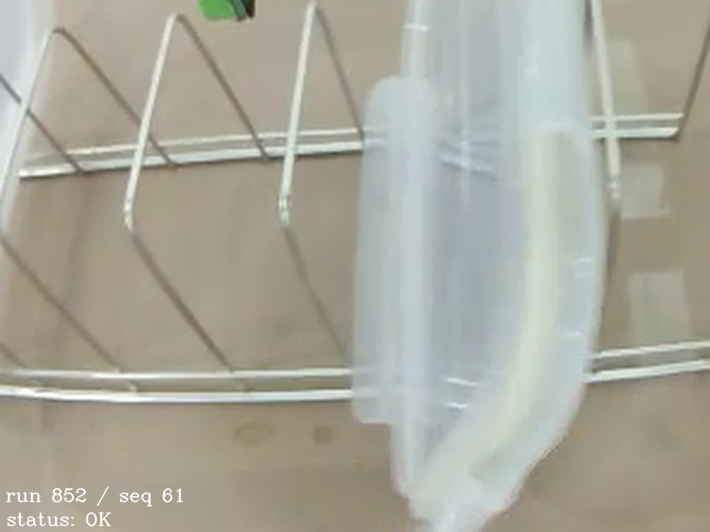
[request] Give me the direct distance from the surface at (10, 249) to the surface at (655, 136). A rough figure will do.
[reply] 24 cm
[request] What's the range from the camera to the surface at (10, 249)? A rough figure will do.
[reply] 32 cm
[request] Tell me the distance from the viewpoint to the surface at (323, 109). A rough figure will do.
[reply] 32 cm
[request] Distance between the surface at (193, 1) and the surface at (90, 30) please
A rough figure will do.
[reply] 5 cm
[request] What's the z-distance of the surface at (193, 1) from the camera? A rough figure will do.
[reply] 36 cm
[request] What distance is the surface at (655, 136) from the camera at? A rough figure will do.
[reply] 29 cm
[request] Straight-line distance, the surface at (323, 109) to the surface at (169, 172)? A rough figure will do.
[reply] 6 cm
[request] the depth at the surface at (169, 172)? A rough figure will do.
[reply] 32 cm
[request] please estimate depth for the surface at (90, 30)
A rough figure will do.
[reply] 36 cm
